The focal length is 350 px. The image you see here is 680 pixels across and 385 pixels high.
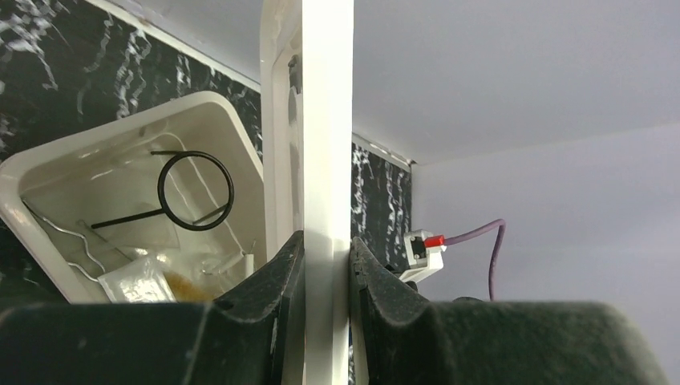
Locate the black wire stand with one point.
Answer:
(195, 191)

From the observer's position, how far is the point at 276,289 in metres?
0.08

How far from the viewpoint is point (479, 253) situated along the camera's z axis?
0.84 m

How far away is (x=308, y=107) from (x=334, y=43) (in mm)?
21

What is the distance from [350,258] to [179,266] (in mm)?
383

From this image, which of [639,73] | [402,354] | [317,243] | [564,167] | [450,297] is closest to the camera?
[402,354]

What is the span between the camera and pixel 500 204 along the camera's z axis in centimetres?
84.3

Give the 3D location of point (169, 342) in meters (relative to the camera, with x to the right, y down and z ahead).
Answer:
(-0.015, 0.013, 0.032)

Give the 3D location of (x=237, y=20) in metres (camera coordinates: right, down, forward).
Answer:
(-0.131, -0.239, 0.469)

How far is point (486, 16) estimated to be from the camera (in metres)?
0.46

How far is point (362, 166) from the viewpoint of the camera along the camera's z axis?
0.80m

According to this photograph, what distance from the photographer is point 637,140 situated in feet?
2.30

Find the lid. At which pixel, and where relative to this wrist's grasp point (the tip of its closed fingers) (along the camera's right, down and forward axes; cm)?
(325, 144), offset (0.0, -3.4, -3.8)

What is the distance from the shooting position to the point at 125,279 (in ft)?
1.21

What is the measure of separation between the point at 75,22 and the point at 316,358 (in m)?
0.48

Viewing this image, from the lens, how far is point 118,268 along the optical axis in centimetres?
38.1

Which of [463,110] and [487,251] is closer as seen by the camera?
[463,110]

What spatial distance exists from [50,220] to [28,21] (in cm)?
21.4

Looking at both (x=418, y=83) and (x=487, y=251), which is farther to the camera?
(x=487, y=251)
